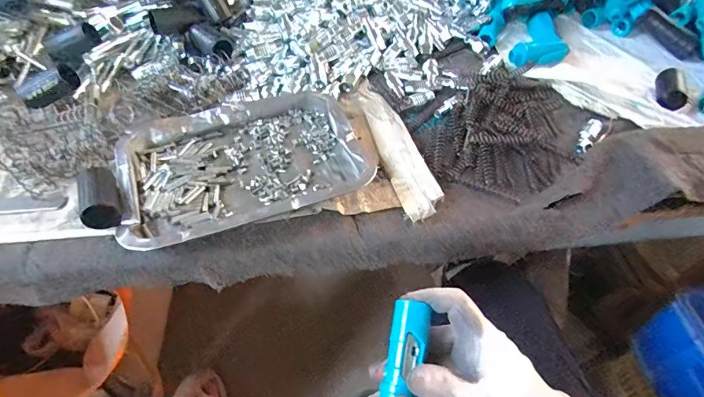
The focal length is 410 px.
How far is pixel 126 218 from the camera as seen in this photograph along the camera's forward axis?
402mm

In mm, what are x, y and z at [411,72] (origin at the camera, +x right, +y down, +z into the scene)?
(87, -185, 601)

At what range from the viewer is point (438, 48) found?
66.3cm

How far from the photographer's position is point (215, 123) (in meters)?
0.498

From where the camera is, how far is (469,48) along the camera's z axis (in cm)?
66.6

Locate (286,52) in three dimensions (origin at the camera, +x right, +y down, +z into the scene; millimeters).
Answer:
(-95, -211, 594)

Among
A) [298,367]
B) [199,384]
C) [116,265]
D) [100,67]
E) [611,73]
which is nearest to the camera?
[116,265]

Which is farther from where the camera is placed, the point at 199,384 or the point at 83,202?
the point at 199,384

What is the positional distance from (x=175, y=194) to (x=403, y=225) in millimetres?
240

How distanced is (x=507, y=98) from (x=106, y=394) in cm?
81.5

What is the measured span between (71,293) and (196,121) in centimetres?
22.5

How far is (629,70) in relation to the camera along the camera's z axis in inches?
26.35

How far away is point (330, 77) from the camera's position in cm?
58.6

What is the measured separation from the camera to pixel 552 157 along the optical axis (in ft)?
1.589

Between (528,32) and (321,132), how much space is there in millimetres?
465

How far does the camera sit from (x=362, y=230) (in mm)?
421

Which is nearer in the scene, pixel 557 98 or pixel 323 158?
pixel 323 158

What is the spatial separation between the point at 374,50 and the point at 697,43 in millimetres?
551

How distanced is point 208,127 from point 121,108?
0.101 metres

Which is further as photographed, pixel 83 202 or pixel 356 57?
pixel 356 57

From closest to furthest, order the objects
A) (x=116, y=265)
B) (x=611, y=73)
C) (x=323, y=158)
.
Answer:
(x=116, y=265)
(x=323, y=158)
(x=611, y=73)

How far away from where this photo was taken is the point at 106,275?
0.397 m

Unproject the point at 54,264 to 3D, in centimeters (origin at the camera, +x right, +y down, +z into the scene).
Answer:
(-28.2, 6.3, 38.9)
